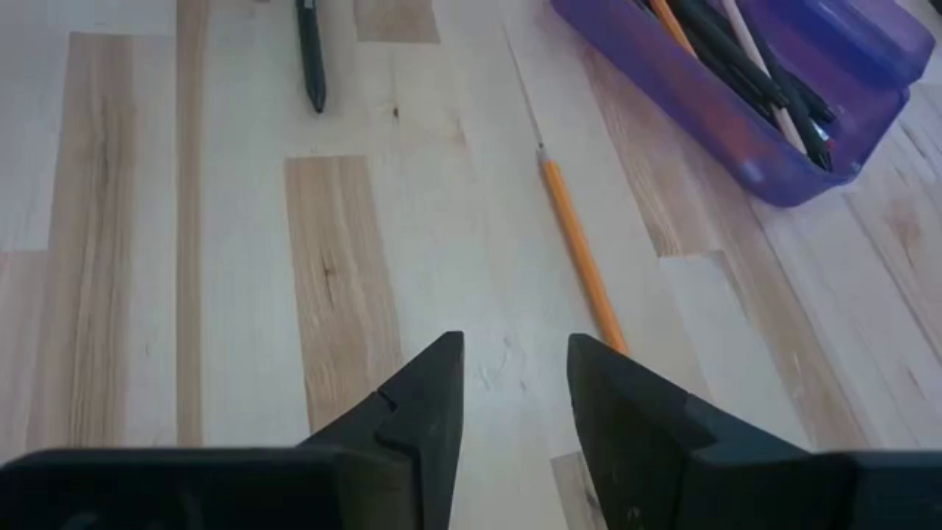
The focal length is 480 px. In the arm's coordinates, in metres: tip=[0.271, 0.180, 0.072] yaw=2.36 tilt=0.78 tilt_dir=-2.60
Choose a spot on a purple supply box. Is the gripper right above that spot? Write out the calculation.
Purple supply box: at (851, 44)
Spot straight below the gripper: (443, 400)
Gap right in the picture ≈ 0.266 m
Gap up in the picture ≈ 0.236 m
Picture right, in the arm's axes = (cos(yaw), sin(yaw)) = (cos(2.36), sin(2.36)) = (-0.710, 0.704)
Picture up, in the arm's axes = (-sin(yaw), cos(yaw)) = (-0.704, -0.710)
Move = gap right · picture right + gap up · picture up = 0.266 · (-0.710, 0.704) + 0.236 · (-0.704, -0.710) = (-0.355, 0.020) m
Target = tip + move = (0.271, 0.180) + (-0.355, 0.020) = (-0.084, 0.200) m
Distance to move = √((-0.355)² + 0.020²) = 0.356 m
Lined up (within 0.02 m)? 0.356 ≥ 0.02, so no
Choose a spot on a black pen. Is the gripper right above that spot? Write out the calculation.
Black pen: at (312, 59)
Spot straight below the gripper: (443, 400)
Gap right in the picture ≈ -0.072 m
Gap up in the picture ≈ 0.165 m
Picture right, in the arm's axes = (cos(yaw), sin(yaw)) = (cos(2.36), sin(2.36)) = (-0.710, 0.704)
Picture up, in the arm's axes = (-sin(yaw), cos(yaw)) = (-0.704, -0.710)
Move = gap right · picture right + gap up · picture up = -0.072 · (-0.710, 0.704) + 0.165 · (-0.704, -0.710) = (-0.065, -0.168) m
Target = tip + move = (0.271, 0.180) + (-0.065, -0.168) = (0.206, 0.012) m
Distance to move = √((-0.065)² + (-0.168)²) = 0.180 m
Lined up (within 0.02 m)? 0.180 ≥ 0.02, so no
